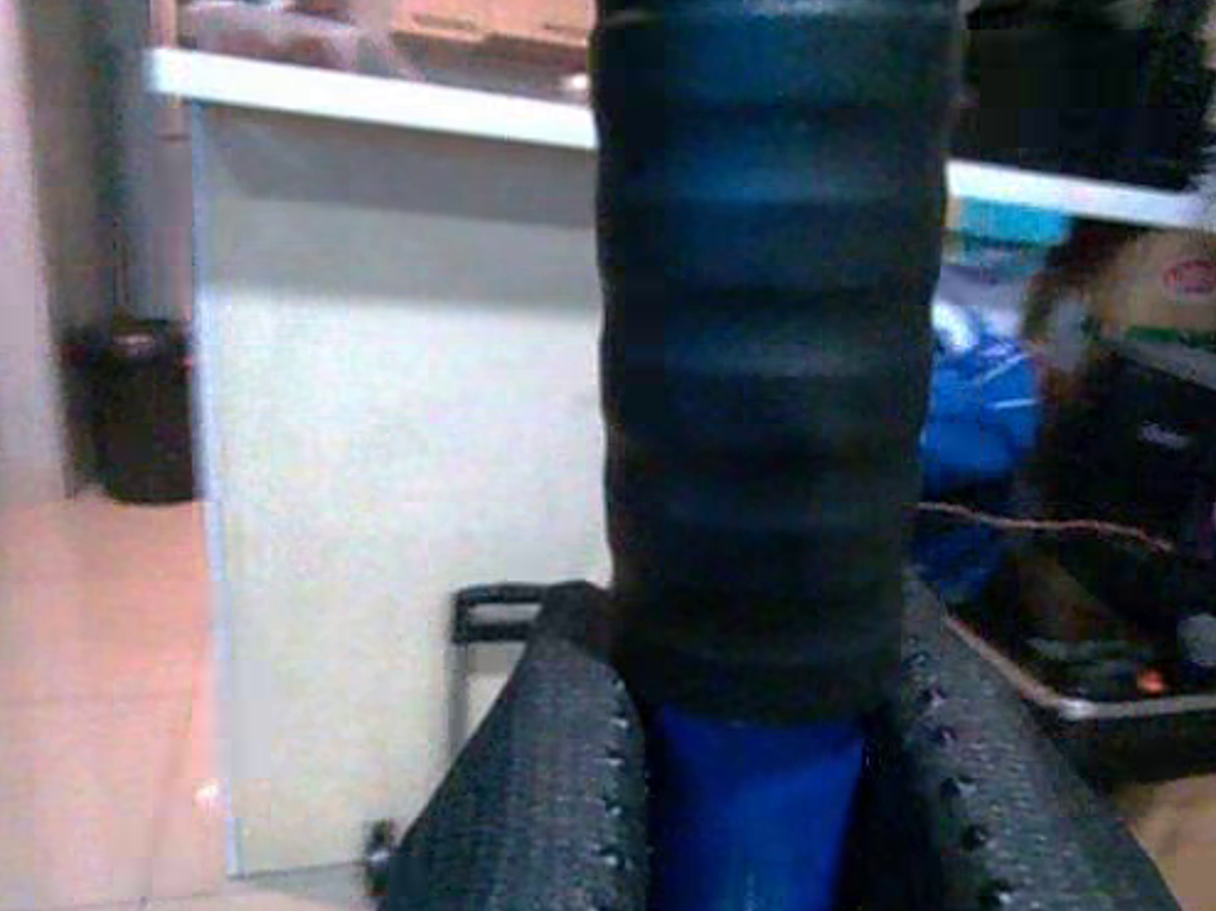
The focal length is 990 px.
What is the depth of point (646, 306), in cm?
6.7
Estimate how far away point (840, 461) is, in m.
0.065
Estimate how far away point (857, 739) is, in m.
0.073
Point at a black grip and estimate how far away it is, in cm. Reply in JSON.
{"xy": [776, 84], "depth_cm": 6.0}
